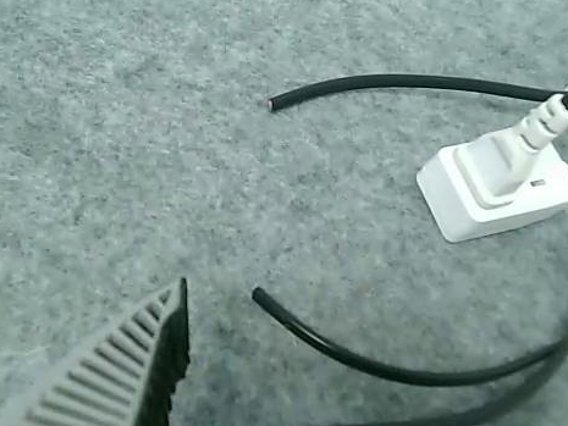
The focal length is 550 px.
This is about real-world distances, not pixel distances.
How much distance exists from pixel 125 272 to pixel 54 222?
0.027 meters

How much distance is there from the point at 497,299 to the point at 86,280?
13.5 centimetres

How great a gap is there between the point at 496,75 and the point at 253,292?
155mm

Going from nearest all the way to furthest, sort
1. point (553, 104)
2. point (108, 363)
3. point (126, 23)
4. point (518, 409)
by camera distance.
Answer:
point (108, 363)
point (553, 104)
point (518, 409)
point (126, 23)

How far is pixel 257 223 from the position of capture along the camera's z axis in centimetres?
18.1

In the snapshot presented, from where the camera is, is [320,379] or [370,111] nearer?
[320,379]

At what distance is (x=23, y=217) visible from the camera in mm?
161

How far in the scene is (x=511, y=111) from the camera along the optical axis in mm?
239

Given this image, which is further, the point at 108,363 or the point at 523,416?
the point at 523,416

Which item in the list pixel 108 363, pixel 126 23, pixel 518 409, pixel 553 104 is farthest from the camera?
pixel 126 23

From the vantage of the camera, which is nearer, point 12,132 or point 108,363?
point 108,363

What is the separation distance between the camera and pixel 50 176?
6.66 inches

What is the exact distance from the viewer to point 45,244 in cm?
15.9

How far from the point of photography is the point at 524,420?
0.580 feet

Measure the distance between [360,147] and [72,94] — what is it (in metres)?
0.105

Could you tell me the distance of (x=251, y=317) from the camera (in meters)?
0.167

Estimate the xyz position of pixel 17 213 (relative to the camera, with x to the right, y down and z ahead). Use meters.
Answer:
(-0.080, 0.000, 0.161)

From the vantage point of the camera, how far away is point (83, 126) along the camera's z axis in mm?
180

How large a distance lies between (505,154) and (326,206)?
0.058 metres

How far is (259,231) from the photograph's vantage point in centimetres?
18.0

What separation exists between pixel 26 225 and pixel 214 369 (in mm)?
70

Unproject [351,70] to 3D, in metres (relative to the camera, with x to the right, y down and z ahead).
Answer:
(0.027, -0.058, 0.225)

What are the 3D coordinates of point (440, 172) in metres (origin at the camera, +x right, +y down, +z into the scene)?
(0.053, -0.014, 0.192)
